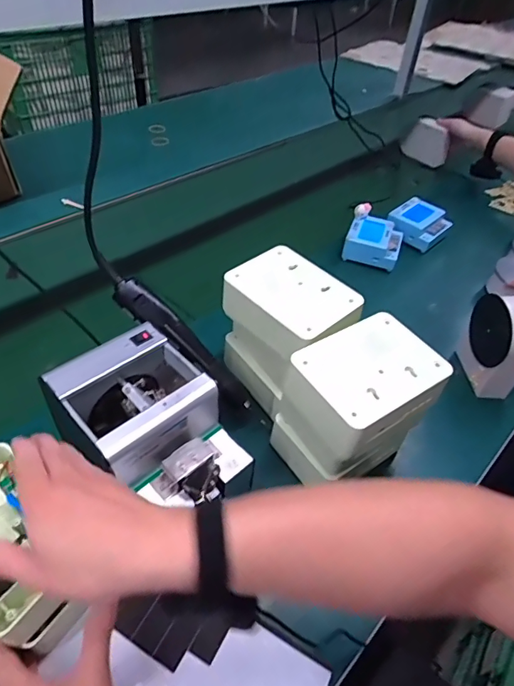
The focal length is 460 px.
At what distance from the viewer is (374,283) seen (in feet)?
2.906

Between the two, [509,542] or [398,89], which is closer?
[509,542]

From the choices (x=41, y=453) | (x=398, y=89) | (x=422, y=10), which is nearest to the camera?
(x=41, y=453)

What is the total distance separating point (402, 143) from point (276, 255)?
3.038 ft

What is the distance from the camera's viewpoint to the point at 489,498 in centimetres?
30.8

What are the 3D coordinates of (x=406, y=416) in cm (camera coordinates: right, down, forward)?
(14.6, 7.1, 44.7)

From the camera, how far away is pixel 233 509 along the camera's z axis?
12.08 inches

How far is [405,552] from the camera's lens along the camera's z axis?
30.3 centimetres

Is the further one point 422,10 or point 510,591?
point 422,10

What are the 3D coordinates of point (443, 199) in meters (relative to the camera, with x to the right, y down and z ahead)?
(0.487, -0.376, 1.195)

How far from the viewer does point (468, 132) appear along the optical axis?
1.108 meters

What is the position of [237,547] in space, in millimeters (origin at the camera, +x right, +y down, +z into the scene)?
(-13, 130, 291)

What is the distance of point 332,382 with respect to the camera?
0.427m

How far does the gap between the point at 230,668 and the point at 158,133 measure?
1.209 m

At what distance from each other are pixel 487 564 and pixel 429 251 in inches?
27.97

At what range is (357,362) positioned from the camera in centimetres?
45.4

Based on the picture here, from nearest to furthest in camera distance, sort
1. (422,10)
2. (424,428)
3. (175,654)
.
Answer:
(175,654) < (424,428) < (422,10)

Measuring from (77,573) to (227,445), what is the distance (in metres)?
0.211

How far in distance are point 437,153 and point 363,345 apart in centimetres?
94.8

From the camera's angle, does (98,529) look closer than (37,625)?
Yes

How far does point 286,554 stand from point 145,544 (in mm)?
91

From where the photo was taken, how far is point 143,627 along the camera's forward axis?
0.422 meters

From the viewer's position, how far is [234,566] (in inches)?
11.37
